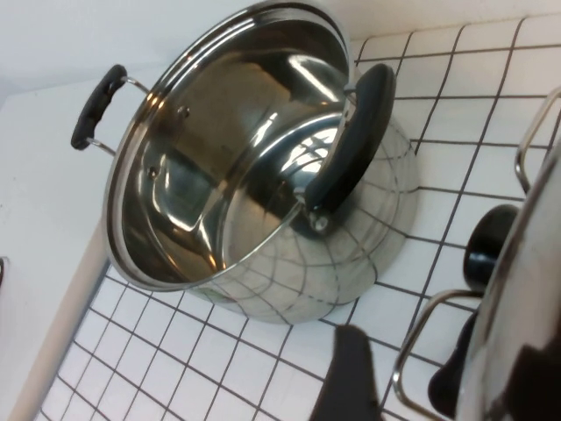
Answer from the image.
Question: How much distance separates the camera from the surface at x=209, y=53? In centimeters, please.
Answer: roughly 45 cm

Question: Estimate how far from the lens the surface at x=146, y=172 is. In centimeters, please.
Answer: roughly 47 cm

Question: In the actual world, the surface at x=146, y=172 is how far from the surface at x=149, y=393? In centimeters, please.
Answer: roughly 21 cm

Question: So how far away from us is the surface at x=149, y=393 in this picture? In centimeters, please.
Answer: roughly 50 cm

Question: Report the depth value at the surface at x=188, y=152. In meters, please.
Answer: roughly 0.49 m

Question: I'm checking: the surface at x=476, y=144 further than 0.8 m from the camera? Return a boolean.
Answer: false

